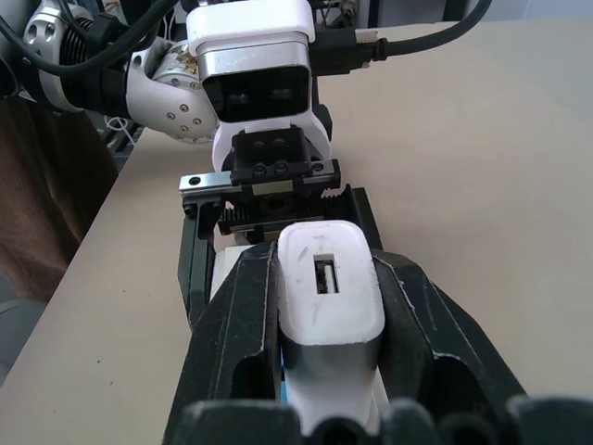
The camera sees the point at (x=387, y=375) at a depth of 8 cm.
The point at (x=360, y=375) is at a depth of 8 cm.
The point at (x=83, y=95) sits 25 cm from the camera.
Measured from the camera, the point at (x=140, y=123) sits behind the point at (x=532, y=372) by 12 cm.
